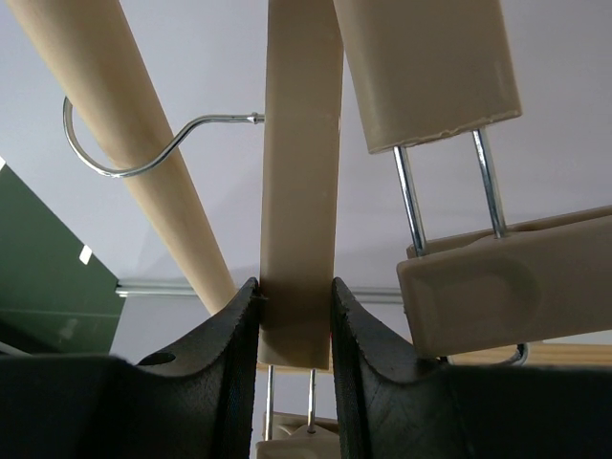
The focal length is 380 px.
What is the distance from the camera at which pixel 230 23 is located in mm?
380

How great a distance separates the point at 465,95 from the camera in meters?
0.077

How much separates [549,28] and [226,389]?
436 mm

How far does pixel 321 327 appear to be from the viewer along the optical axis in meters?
0.132

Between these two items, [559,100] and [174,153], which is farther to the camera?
[559,100]

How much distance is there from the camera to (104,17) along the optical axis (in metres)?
0.107

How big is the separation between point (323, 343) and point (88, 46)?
0.392 feet

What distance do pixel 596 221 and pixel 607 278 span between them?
0.039ft

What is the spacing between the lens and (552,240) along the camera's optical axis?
0.076 m

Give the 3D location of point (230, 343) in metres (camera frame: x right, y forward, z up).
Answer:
(-0.017, 0.084, -0.025)

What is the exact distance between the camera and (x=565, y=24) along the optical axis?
34.9 cm

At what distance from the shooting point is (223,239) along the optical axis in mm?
703

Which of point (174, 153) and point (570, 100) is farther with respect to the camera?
point (570, 100)

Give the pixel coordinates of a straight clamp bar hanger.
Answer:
(301, 183)

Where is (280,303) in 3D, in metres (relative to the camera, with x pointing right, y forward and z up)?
(-0.009, 0.133, -0.025)

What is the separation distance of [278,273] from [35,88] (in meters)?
0.474

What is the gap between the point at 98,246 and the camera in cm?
74.2

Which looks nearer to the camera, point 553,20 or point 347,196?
point 553,20
